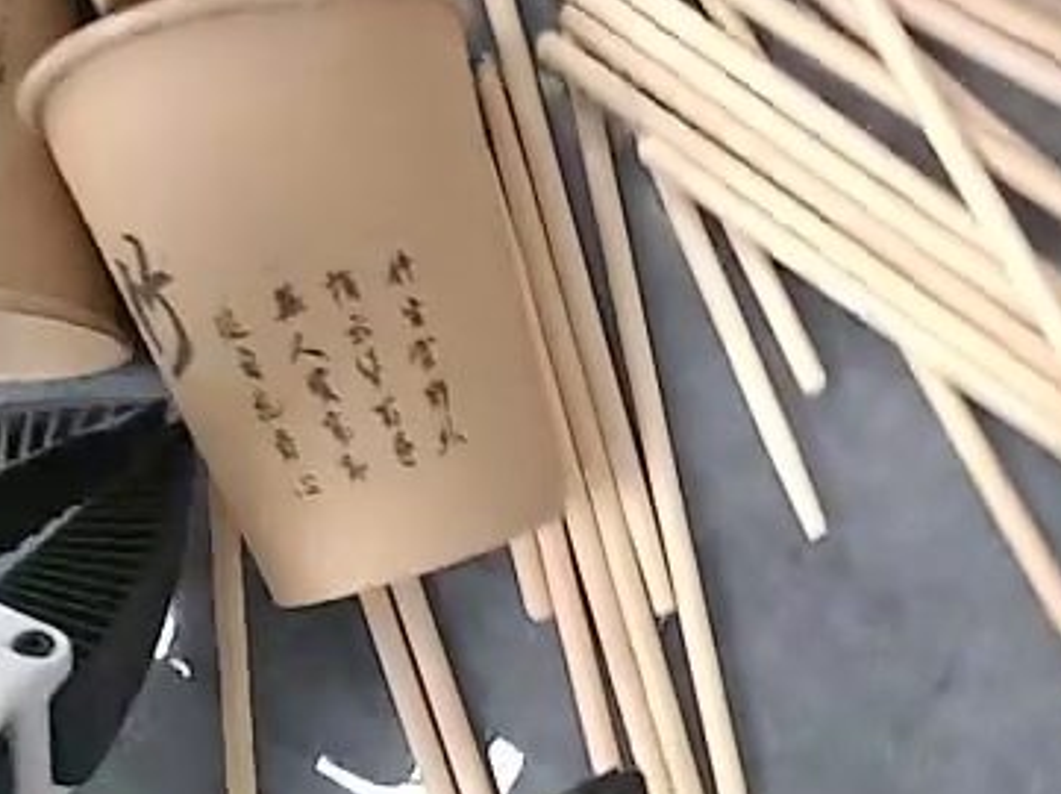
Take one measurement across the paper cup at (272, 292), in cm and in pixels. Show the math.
Actual size ≈ 6.0 cm
Edge pixels: (142, 334), (501, 219)
Apparent size = √((501 - 142)² + (334 - 219)²) = 377 px
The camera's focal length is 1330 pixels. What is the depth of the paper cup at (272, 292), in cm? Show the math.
Distance = focal length × actual size / apparent size = 1330 × 6.0 / 377 = 21.2 cm
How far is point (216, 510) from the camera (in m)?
0.274
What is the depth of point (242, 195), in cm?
19.8
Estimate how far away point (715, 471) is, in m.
0.267
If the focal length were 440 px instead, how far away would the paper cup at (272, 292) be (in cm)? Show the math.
Distance = focal length × actual size / apparent size = 440 × 6.0 / 377 = 7.0 cm
